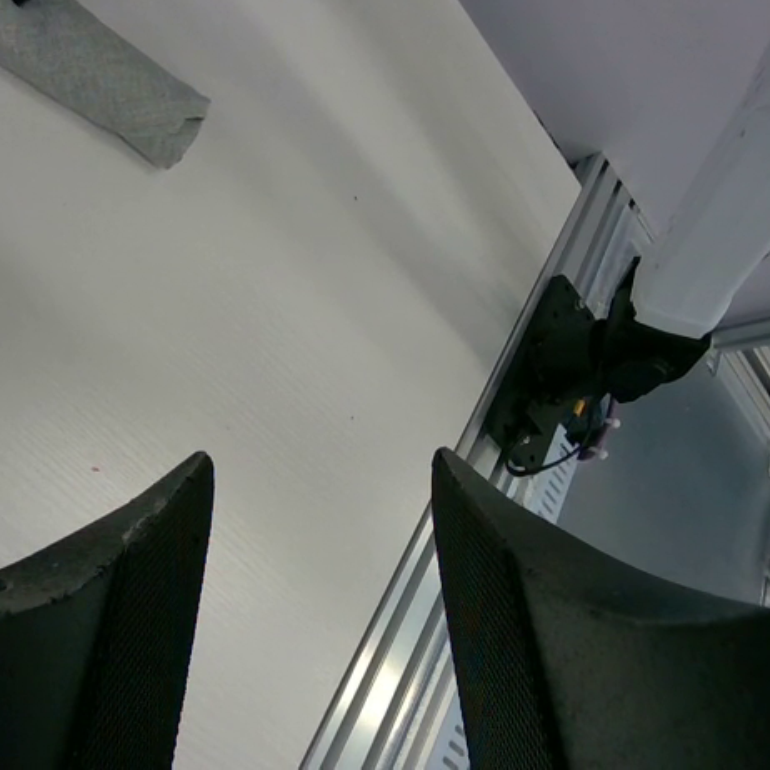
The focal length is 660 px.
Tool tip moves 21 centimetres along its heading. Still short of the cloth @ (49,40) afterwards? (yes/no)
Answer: Yes
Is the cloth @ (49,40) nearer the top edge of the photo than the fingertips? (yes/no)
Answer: Yes.
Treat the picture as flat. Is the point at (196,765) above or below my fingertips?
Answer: The point at (196,765) appears below the fingertips in the picture.
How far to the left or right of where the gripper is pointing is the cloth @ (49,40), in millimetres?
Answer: 149 millimetres left, roughly.
